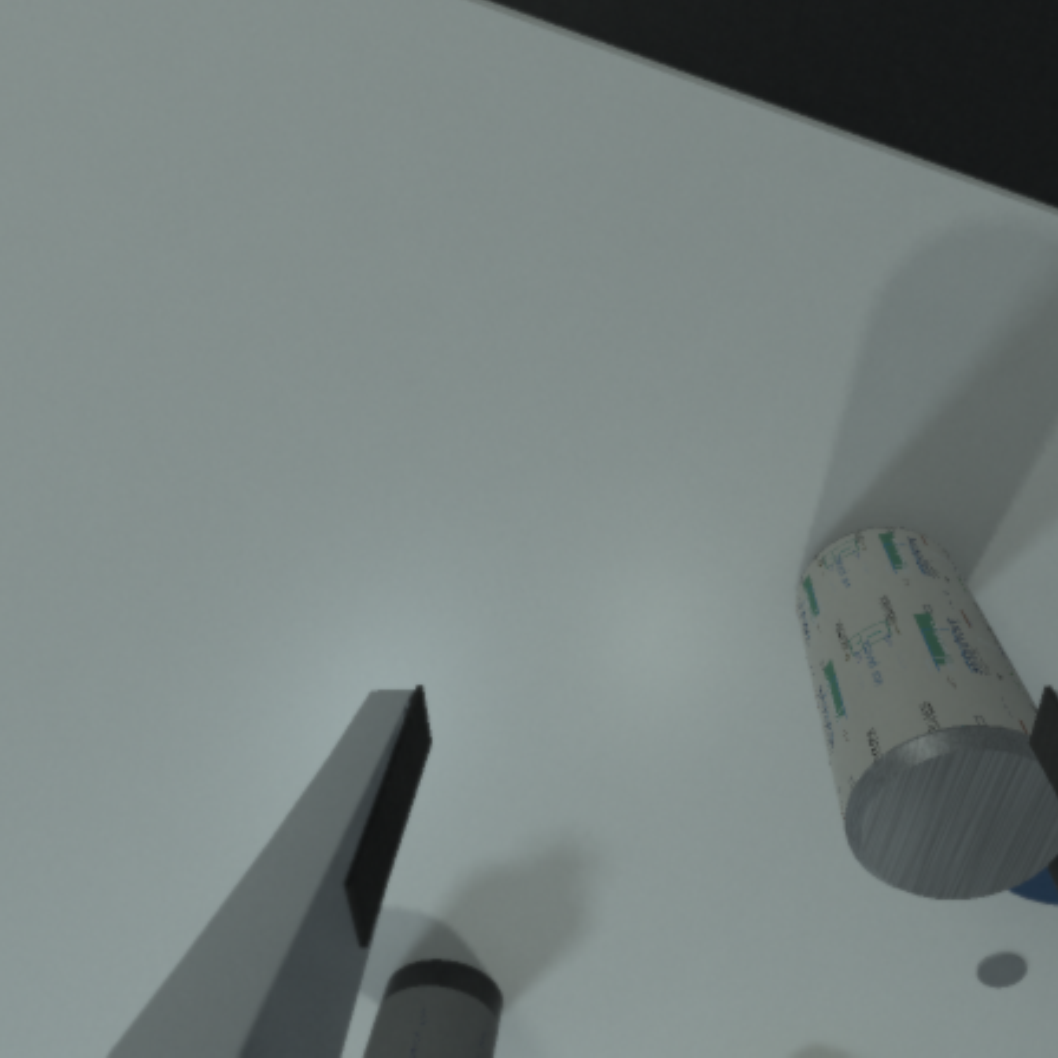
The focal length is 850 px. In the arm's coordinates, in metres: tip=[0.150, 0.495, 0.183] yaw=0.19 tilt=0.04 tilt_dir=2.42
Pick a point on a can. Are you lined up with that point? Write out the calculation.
Can: pixel (924, 721)
Going straight down, the gripper lands at: (698, 305)
Error right in the image ≈ 0.063 m
Error up in the image ≈ -0.087 m
Image right, in the arm's axes = (cos(yaw), sin(yaw)) = (cos(0.19), sin(0.19)) = (0.982, 0.189)
Image up, in the arm's axes = (-sin(yaw), cos(yaw)) = (-0.189, 0.982)
Move = error right × image right + error up × image up = 0.063 × (0.982, 0.189) + (-0.087) × (-0.189, 0.982) = (0.078, -0.074) m
New position = tip + move = (0.150, 0.495) + (0.078, -0.074) = (0.228, 0.421) m
Distance to move = √(0.078² + (-0.074)²) = 0.108 m
Lined up (within 0.02 m)? 0.108 ≥ 0.02, so no
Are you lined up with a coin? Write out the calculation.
Coin: pixel (1000, 969)
Going straight down, the gripper lands at: (698, 305)
Error right in the image ≈ 0.167 m
Error up in the image ≈ -0.347 m
Image right, in the arm's axes = (cos(yaw), sin(yaw)) = (cos(0.19), sin(0.19)) = (0.982, 0.189)
Image up, in the arm's axes = (-sin(yaw), cos(yaw)) = (-0.189, 0.982)
Move = error right × image right + error up × image up = 0.167 × (0.982, 0.189) + (-0.347) × (-0.189, 0.982) = (0.230, -0.309) m
New position = tip + move = (0.150, 0.495) + (0.230, -0.309) = (0.380, 0.186) m
Distance to move = √(0.230² + (-0.309)²) = 0.385 m
Lined up (within 0.02 m)? 0.385 ≥ 0.02, so no
